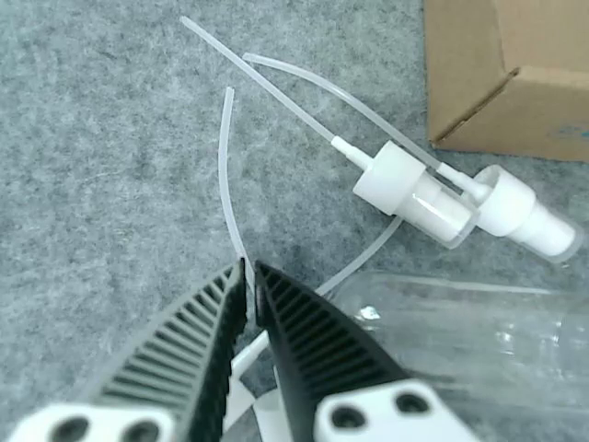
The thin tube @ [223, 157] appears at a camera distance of 6.9 inches.
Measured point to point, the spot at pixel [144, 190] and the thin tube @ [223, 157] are 1.4 inches apart.
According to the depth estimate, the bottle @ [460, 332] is 6.2 inches from the camera.
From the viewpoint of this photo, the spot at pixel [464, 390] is 6.1 inches away.
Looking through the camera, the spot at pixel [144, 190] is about 6.8 inches away.
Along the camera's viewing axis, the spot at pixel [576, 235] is 6.2 inches out.
